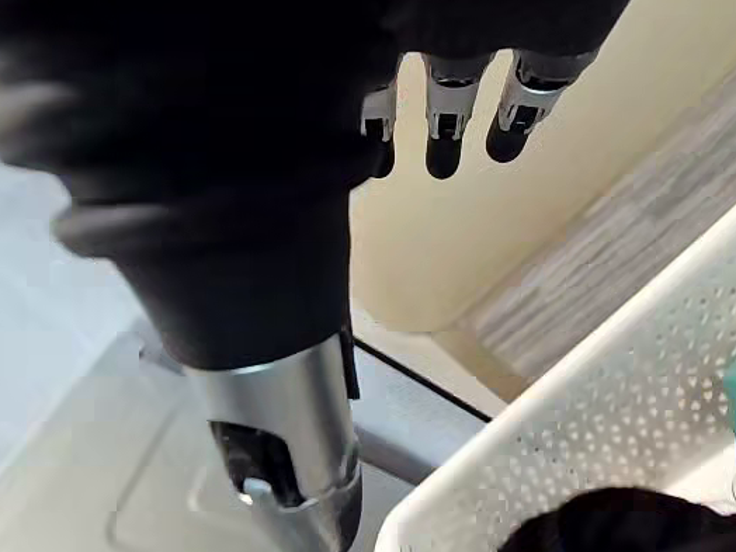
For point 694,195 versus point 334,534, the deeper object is point 694,195.
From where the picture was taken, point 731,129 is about 22.1 centimeters away.
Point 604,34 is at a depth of 7.5 centimeters.
